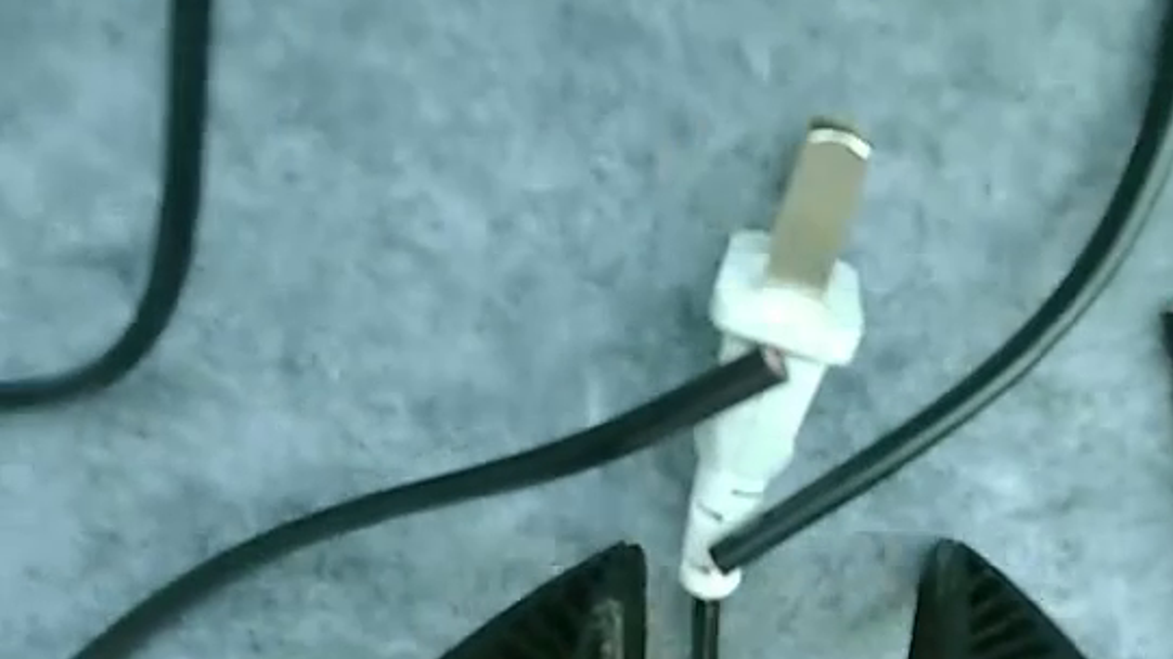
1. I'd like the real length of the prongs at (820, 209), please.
1.8 centimeters
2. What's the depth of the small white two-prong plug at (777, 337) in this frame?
10.7 centimeters
